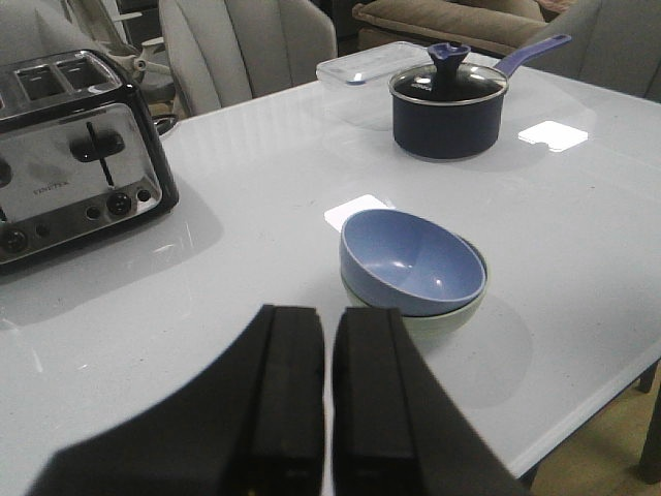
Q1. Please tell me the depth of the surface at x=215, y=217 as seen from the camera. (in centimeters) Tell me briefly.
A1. The estimated depth of the surface at x=215, y=217 from the camera is 66.5 cm.

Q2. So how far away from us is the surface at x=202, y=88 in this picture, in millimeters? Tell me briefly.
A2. Looking through the camera, the surface at x=202, y=88 is about 1312 mm away.

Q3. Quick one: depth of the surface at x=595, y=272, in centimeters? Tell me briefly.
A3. Along the camera's viewing axis, the surface at x=595, y=272 is 52.4 cm out.

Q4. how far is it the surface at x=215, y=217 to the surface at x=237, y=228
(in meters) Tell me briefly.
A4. The surface at x=237, y=228 lies at a distance from the surface at x=215, y=217 of about 0.045 m.

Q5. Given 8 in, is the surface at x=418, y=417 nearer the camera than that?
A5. Yes.

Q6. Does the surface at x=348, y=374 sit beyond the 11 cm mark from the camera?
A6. No.

